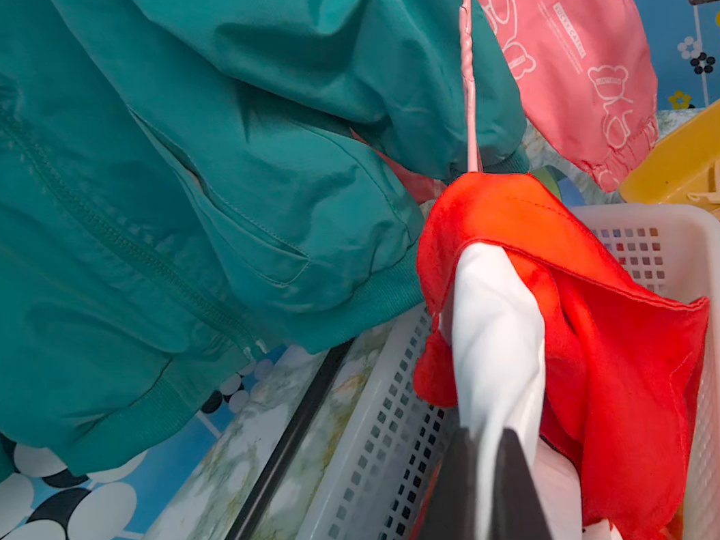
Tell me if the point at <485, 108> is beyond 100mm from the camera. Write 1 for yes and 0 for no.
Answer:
1
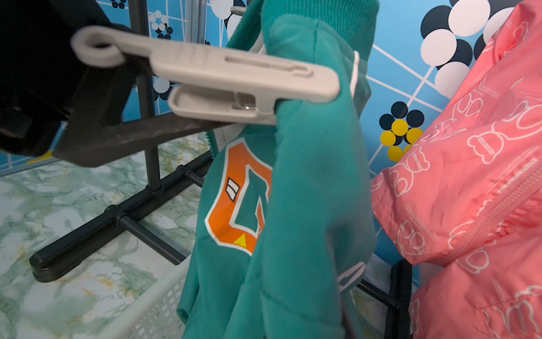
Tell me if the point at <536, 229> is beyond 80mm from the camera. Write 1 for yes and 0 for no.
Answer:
1
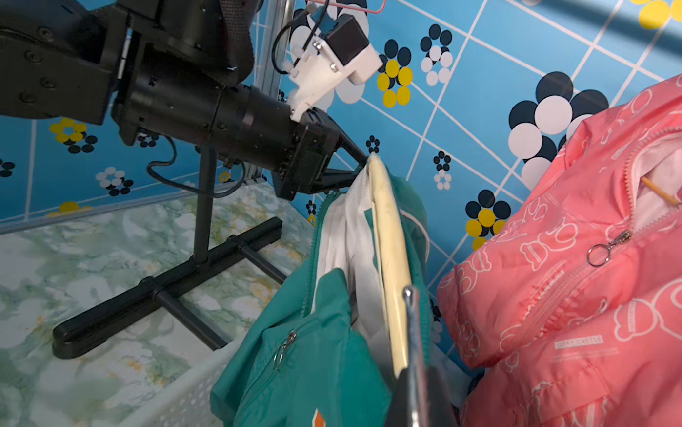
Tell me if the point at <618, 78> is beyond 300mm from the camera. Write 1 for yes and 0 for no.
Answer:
1
